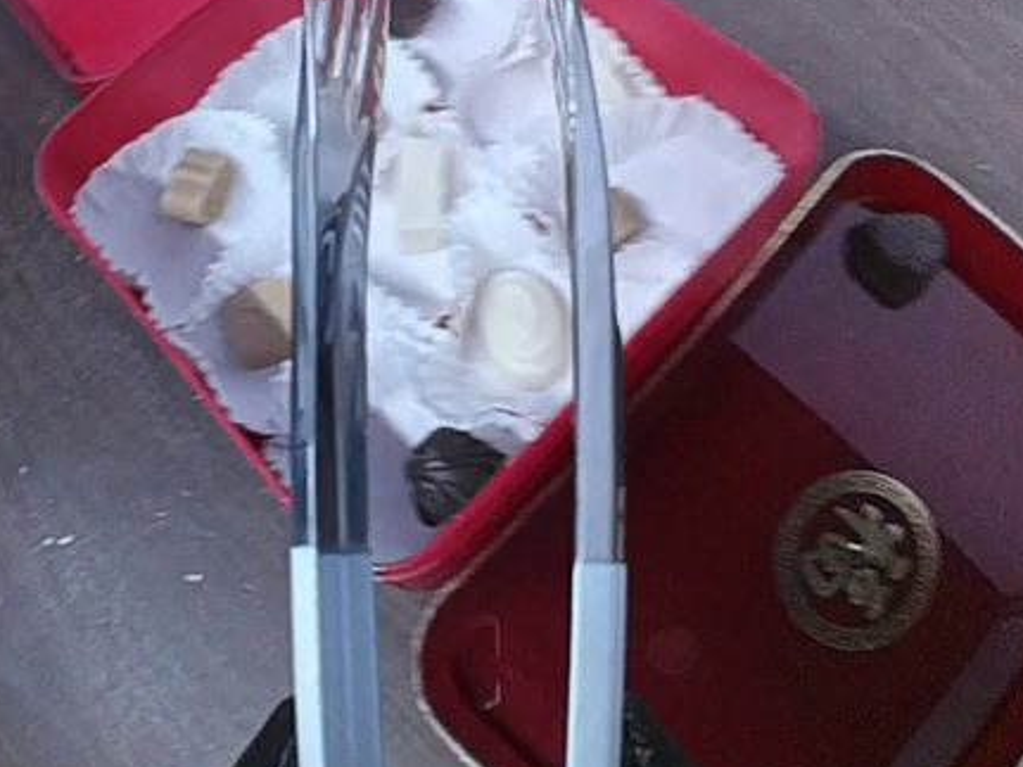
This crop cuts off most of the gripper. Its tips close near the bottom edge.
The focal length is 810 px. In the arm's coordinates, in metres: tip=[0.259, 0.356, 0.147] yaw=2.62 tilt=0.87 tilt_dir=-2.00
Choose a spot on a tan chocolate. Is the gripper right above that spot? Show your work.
Tan chocolate: pixel (195, 193)
Going straight down, the gripper lands at: (511, 693)
Error right in the picture ≈ -0.101 m
Error up in the picture ≈ 0.160 m
Picture right, in the arm's axes = (cos(yaw), sin(yaw)) = (cos(2.62), sin(2.62)) = (-0.867, 0.498)
Picture up, in the arm's axes = (-sin(yaw), cos(yaw)) = (-0.498, -0.867)
Move = error right · picture right + error up · picture up = -0.101 · (-0.867, 0.498) + 0.160 · (-0.498, -0.867) = (0.008, -0.189) m
Target = tip + move = (0.259, 0.356) + (0.008, -0.189) = (0.267, 0.167) m
Distance to move = √(0.008² + (-0.189)²) = 0.189 m
Lined up (within 0.02 m)? 0.189 ≥ 0.02, so no
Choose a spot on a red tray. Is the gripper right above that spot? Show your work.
Red tray: pixel (993, 395)
Going straight down, the gripper lands at: (511, 693)
Error right in the picture ≈ 0.168 m
Error up in the picture ≈ 0.078 m
Picture right, in the arm's axes = (cos(yaw), sin(yaw)) = (cos(2.62), sin(2.62)) = (-0.867, 0.498)
Picture up, in the arm's axes = (-sin(yaw), cos(yaw)) = (-0.498, -0.867)
Move = error right · picture right + error up · picture up = 0.168 · (-0.867, 0.498) + 0.078 · (-0.498, -0.867) = (-0.184, 0.016) m
Target = tip + move = (0.259, 0.356) + (-0.184, 0.016) = (0.075, 0.372) m
Distance to move = √((-0.184)² + 0.016²) = 0.185 m
Lined up (within 0.02 m)? 0.185 ≥ 0.02, so no
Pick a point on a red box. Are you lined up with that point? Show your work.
Red box: pixel (143, 3)
Going straight down, the gripper lands at: (511, 693)
Error right in the picture ≈ -0.157 m
Error up in the picture ≈ 0.283 m
Picture right, in the arm's axes = (cos(yaw), sin(yaw)) = (cos(2.62), sin(2.62)) = (-0.867, 0.498)
Picture up, in the arm's axes = (-sin(yaw), cos(yaw)) = (-0.498, -0.867)
Move = error right · picture right + error up · picture up = -0.157 · (-0.867, 0.498) + 0.283 · (-0.498, -0.867) = (-0.005, -0.324) m
Target = tip + move = (0.259, 0.356) + (-0.005, -0.324) = (0.254, 0.032) m
Distance to move = √((-0.005)² + (-0.324)²) = 0.324 m
Lined up (within 0.02 m)? 0.324 ≥ 0.02, so no
